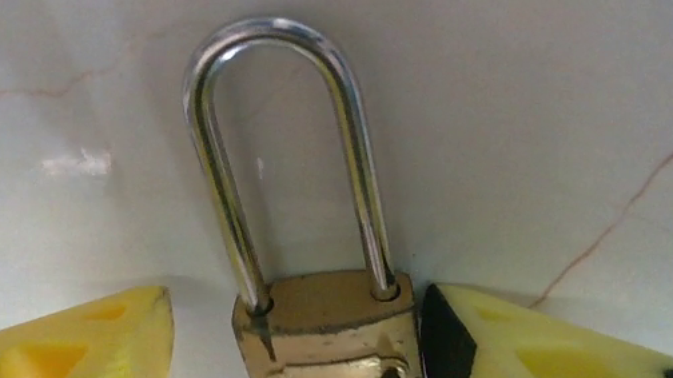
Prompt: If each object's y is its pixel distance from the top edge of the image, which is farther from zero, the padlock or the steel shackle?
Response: the padlock

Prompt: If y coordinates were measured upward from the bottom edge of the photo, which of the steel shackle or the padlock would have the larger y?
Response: the steel shackle

